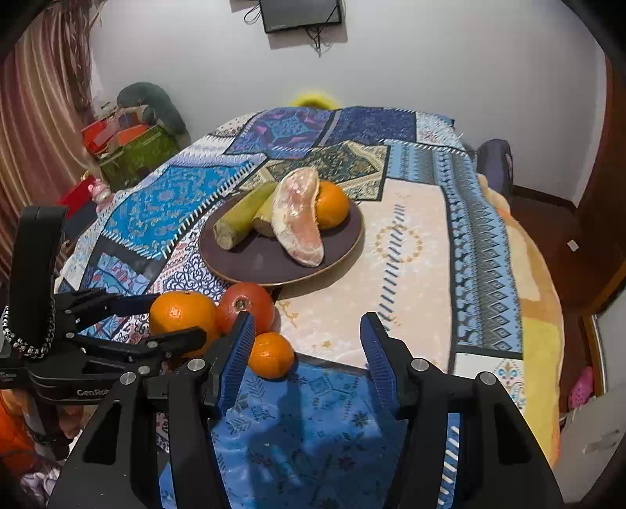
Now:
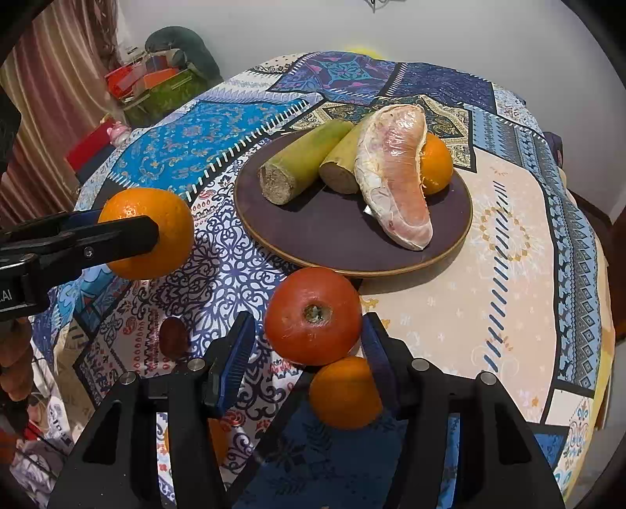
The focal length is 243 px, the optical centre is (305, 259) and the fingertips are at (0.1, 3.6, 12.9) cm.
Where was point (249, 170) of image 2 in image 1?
[208, 228]
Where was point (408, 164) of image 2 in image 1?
[305, 211]
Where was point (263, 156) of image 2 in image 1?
[217, 216]
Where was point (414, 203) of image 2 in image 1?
[309, 237]
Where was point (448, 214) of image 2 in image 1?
[345, 238]
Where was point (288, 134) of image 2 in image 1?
[236, 195]
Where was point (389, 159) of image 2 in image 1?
[291, 210]
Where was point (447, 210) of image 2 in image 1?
[345, 236]
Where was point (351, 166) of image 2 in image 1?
[269, 219]
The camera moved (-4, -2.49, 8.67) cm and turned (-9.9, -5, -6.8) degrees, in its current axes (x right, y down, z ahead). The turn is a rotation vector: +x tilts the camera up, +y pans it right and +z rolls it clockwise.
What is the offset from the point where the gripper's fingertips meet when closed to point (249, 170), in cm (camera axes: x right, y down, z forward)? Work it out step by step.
Match in image 1: (208, 228)
Lens distortion: too large to triangulate
Depth by eye ≈ 19.7 cm
Right of the camera ≈ -4.9 cm
Down from the camera ≈ -7.7 cm
From the fingertips = (right, down, depth) - fingertips = (-4.9, -7.7, 19.7) - (0.1, 3.6, 12.9) = (-5.0, -11.3, 6.8) cm
Between the fingers? no
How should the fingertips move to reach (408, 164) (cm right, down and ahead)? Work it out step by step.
Match in image 1: (305, 211)
Lens distortion: too large to triangulate
Depth by eye ≈ 14.5 cm
Right of the camera ≈ 7.0 cm
Down from the camera ≈ -6.5 cm
From the fingertips = (right, down, depth) - fingertips = (7.0, -6.5, 14.5) - (0.1, 3.6, 12.9) = (6.9, -10.1, 1.6) cm
Between the fingers? no
